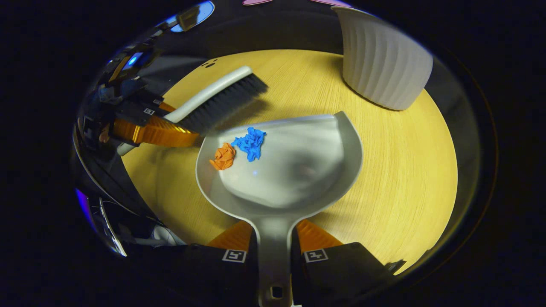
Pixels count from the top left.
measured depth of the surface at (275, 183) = 15.8 cm.
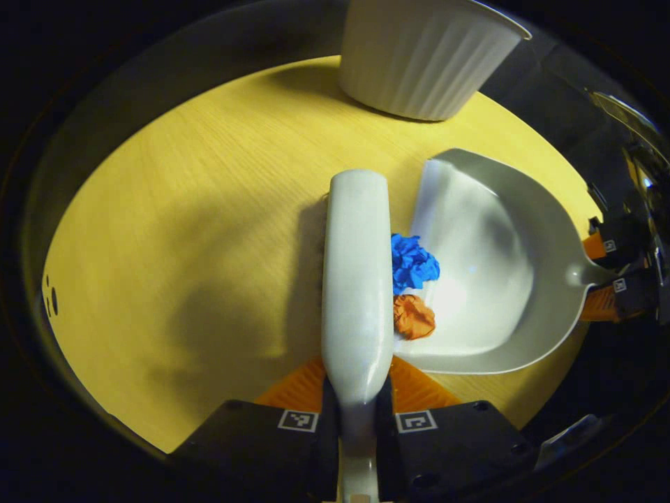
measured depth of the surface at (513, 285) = 16.1 cm.
